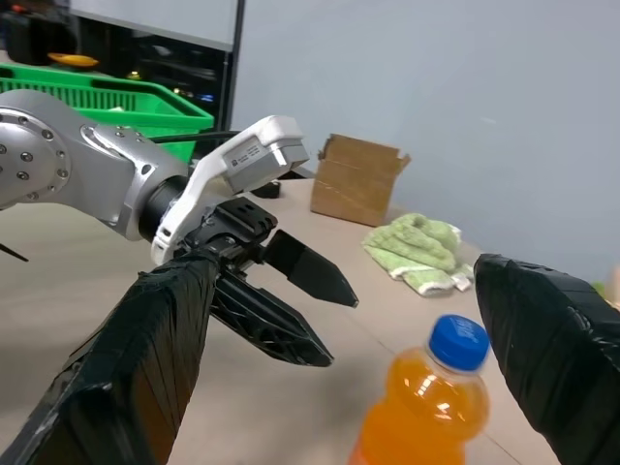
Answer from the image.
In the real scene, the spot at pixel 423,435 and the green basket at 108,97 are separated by 843 mm, point to point.
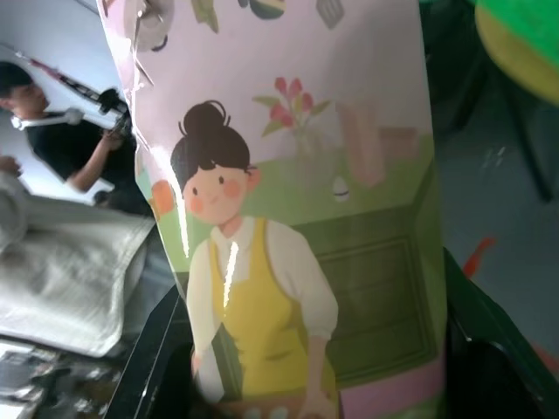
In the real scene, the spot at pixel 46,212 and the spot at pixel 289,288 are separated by 1021 mm, point to point.
